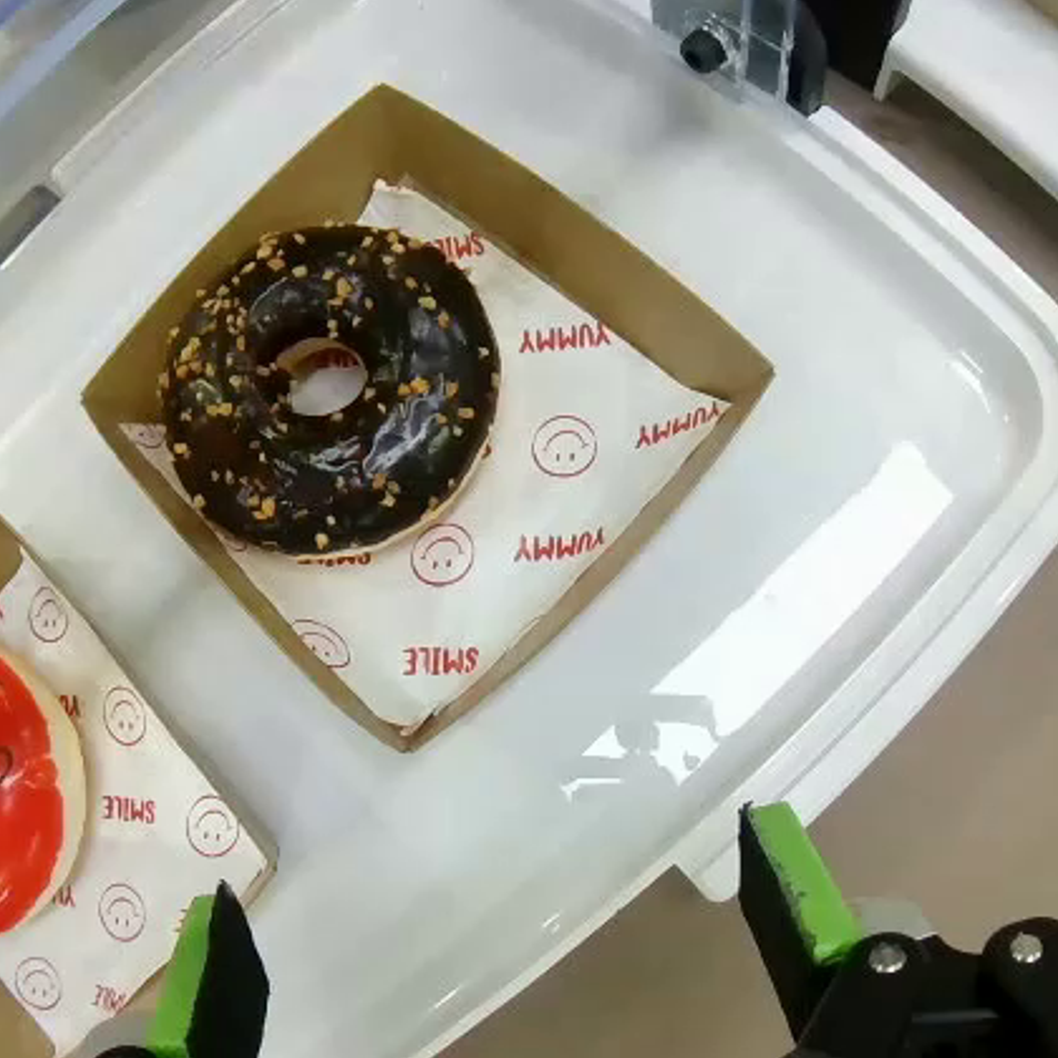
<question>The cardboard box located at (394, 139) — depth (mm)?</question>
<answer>Approximately 251 mm.</answer>
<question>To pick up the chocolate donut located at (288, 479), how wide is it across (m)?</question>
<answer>Approximately 0.090 m.</answer>
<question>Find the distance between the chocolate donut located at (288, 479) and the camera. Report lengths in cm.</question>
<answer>Approximately 23.0 cm.</answer>
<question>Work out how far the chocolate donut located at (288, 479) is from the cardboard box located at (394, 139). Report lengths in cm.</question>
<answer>Approximately 11.0 cm.</answer>
